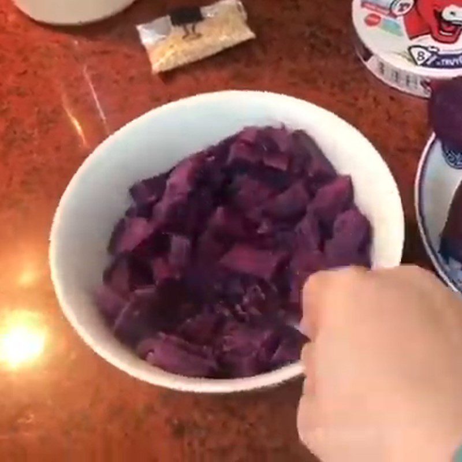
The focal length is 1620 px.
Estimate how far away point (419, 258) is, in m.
0.990
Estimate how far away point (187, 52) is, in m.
1.088
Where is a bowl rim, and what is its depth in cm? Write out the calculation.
Pixel: (175, 378)
Edge pixels: (155, 384), (230, 89)
Span in pixels = √((230 - 155)² + (384 - 89)²) = 304 px
Real span ≈ 17.0 cm
Depth = focal length × real span / span in pixels = 1620 × 17.0 / 304 = 90.6 cm
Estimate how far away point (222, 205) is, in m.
0.994
